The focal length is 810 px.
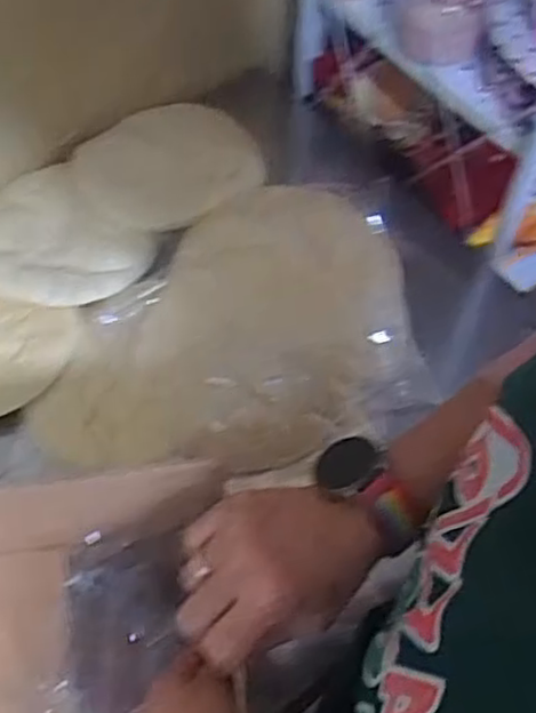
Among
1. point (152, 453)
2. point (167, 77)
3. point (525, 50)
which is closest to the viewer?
point (152, 453)

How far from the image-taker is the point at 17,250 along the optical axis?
81.5 centimetres

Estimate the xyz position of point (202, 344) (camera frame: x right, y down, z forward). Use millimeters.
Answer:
(-59, -11, 735)

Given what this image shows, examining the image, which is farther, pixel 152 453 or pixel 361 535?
pixel 152 453

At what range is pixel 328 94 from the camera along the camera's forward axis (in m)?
0.956

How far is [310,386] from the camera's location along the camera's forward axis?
73.6cm

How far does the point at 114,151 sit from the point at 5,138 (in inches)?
4.76

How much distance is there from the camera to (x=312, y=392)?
73.5 cm

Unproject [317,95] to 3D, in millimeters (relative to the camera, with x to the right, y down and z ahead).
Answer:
(58, -308, 971)

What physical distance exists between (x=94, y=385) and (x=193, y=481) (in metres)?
0.296

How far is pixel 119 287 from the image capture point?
2.664 ft

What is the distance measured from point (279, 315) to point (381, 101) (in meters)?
0.344

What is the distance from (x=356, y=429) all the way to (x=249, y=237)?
0.678 feet

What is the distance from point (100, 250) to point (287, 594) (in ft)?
1.705

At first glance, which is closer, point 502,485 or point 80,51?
point 502,485

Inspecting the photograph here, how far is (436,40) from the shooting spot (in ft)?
2.634

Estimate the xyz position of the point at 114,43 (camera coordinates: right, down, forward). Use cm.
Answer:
(-16.3, -33.1, 86.6)

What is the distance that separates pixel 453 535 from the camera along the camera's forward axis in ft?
1.161

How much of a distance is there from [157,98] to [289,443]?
47.9 centimetres

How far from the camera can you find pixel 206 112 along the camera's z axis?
917 millimetres

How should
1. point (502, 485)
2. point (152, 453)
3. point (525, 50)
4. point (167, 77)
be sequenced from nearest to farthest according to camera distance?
point (502, 485), point (152, 453), point (525, 50), point (167, 77)

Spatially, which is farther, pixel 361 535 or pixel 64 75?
pixel 64 75

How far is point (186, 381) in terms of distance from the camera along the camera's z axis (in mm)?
730
